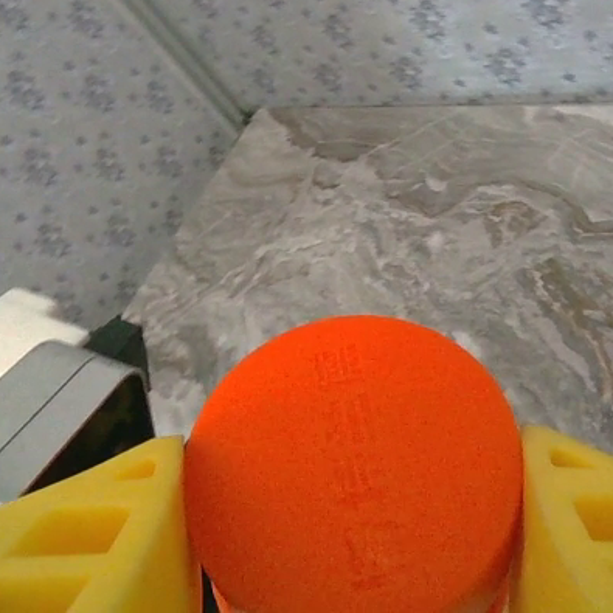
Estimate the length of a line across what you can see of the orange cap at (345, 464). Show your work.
True size ≈ 4.6 cm
Endpoints: (185, 464), (520, 464)
Size in the image = 520 - 185 = 335 px
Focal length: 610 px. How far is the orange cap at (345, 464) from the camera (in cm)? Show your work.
Depth = focal length * true size / size in the image = 610 * 4.6 / 335 = 8.4 cm
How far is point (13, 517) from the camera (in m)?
0.068
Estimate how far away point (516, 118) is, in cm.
59.2
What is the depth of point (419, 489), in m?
0.079
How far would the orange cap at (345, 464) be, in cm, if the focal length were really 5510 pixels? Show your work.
Depth = focal length * true size / size in the image = 5510 * 4.6 / 335 = 75.7 cm
